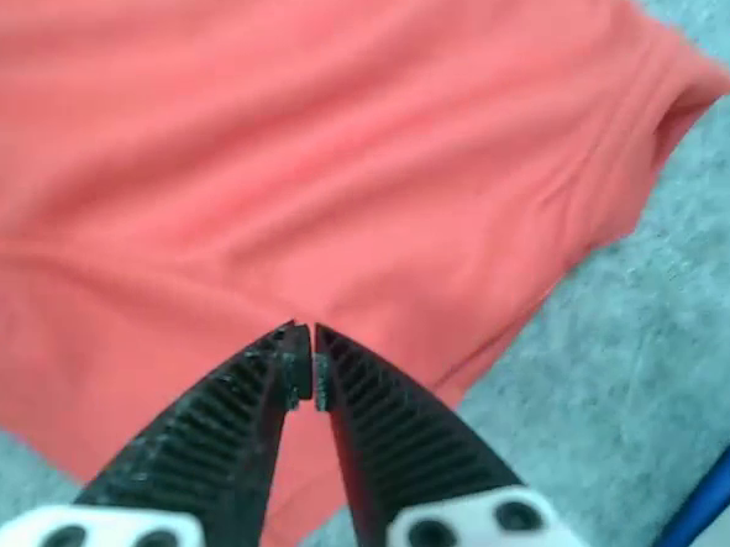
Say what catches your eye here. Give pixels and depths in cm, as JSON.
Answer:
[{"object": "red shirt", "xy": [267, 162], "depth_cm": 17.0}]

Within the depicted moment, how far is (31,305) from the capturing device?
17.3 centimetres

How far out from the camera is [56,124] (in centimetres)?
16.6

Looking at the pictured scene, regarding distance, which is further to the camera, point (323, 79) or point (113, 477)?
point (323, 79)

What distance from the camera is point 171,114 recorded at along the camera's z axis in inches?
6.56

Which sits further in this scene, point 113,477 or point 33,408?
point 33,408

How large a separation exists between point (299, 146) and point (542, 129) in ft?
0.246

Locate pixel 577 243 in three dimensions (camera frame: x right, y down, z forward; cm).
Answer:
(6.6, -0.9, 17.8)

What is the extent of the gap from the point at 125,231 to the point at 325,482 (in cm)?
10.6

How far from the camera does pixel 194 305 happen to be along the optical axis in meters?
0.172

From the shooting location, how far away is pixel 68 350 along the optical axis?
17.5cm

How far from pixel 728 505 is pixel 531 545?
165 millimetres

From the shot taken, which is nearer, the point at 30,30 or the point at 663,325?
the point at 30,30

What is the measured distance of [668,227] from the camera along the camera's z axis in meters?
0.187

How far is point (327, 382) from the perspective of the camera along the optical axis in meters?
0.119

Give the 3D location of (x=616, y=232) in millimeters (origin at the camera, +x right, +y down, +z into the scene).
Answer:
(82, -13, 185)

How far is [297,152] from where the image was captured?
0.170 meters

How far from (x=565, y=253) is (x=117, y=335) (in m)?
0.143
